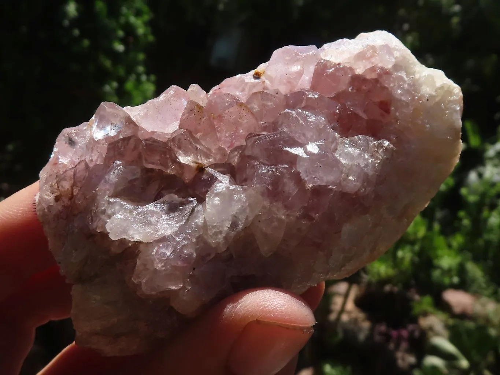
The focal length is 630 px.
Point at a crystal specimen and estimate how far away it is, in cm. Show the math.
Location: (244, 184)
Edges: (58, 259), (460, 94)
Size in the image = √((460 − 58)² + (259 − 94)²) = 435 px
True size ≈ 8.8 cm
Depth = focal length × true size / size in the image = 630 × 8.8 / 435 = 12.7 cm
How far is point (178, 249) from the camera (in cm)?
12.1
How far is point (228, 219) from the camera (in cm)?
11.9
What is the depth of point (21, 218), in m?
0.157
